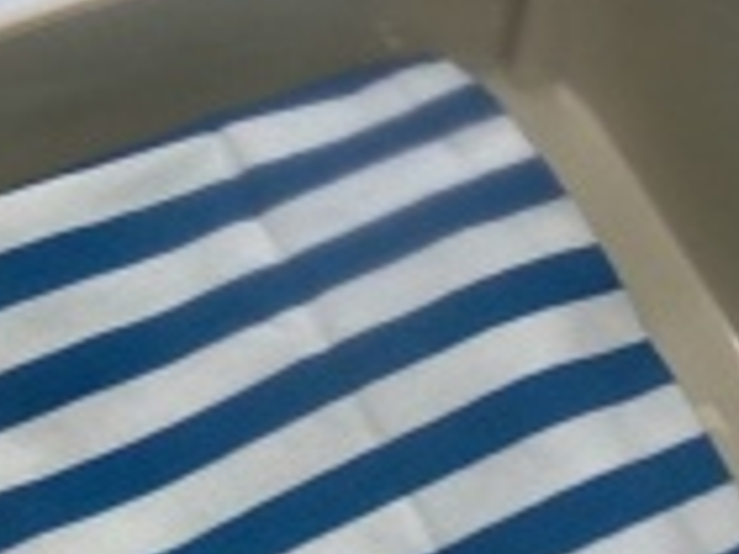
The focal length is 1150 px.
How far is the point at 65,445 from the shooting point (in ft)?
0.627

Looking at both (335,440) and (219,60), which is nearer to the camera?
(335,440)

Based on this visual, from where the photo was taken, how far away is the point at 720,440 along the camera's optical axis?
21.3cm

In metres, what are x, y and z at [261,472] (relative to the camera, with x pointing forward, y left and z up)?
(0.188, 0.017, -0.031)

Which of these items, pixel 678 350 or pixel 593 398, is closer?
pixel 593 398

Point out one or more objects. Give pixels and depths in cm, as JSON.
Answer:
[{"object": "folded blue-and-white striped cloth", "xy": [303, 435], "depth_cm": 18.9}]

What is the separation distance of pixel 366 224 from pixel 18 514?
73mm

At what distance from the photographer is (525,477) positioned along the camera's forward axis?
0.593 ft

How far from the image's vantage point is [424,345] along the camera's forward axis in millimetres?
190

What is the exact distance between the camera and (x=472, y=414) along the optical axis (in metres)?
0.185

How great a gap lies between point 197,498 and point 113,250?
44 mm

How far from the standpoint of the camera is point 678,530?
183 millimetres

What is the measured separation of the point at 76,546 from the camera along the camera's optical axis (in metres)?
0.185

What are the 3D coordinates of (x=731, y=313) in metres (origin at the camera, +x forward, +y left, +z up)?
(0.221, -0.071, -0.007)

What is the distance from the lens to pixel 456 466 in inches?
7.23

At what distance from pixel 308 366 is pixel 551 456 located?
0.042m

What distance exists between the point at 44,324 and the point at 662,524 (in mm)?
105
